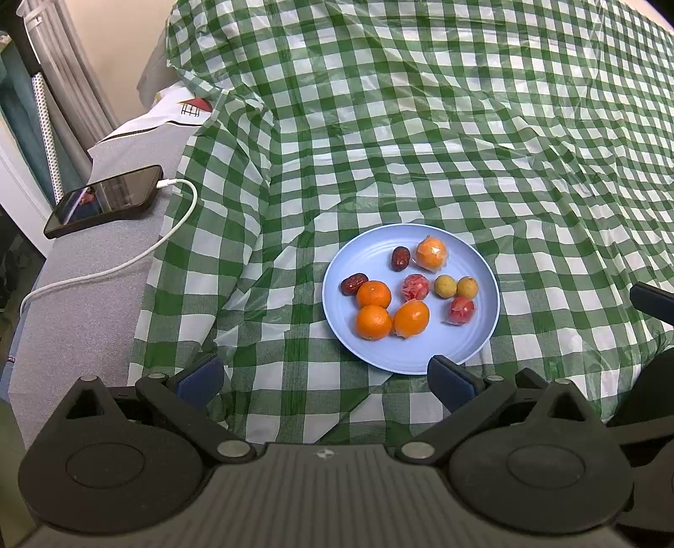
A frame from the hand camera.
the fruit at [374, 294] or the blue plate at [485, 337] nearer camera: The blue plate
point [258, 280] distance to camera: 14.9 inches
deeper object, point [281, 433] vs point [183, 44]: Point [183, 44]
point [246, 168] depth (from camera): 17.3 inches
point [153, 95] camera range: 21.6 inches
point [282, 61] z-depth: 19.3 inches
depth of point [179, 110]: 16.1 inches
